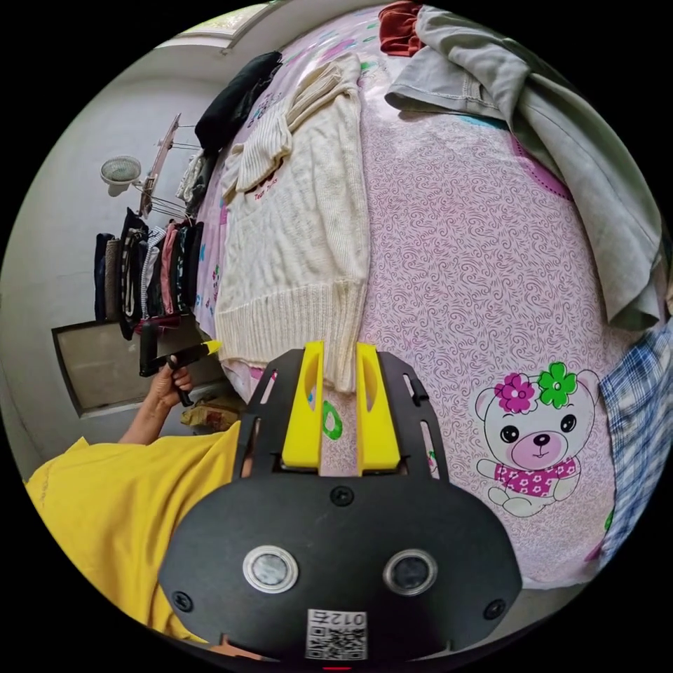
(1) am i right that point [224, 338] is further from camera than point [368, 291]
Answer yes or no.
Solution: Yes
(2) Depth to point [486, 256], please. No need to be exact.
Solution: 4 in from the camera.
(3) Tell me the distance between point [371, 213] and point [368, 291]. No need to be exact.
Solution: Just about 3 in.
